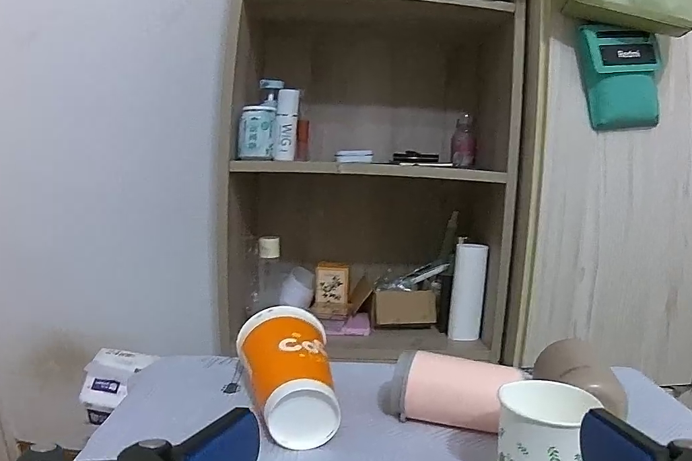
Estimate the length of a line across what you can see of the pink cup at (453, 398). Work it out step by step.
Real size ≈ 6.2 cm
Edge pixels: (448, 427), (461, 358)
Size in the image = sqrt((461 - 448)^2 + (427 - 358)^2) = 70 px
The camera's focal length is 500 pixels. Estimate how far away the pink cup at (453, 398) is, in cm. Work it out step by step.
Depth = focal length * real size / size in the image = 500 * 6.2 / 70 = 44.3 cm
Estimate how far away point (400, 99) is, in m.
1.006
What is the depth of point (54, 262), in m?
1.039
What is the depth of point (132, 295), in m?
1.092
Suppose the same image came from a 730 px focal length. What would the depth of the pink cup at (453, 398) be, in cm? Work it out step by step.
Depth = focal length * real size / size in the image = 730 * 6.2 / 70 = 64.7 cm
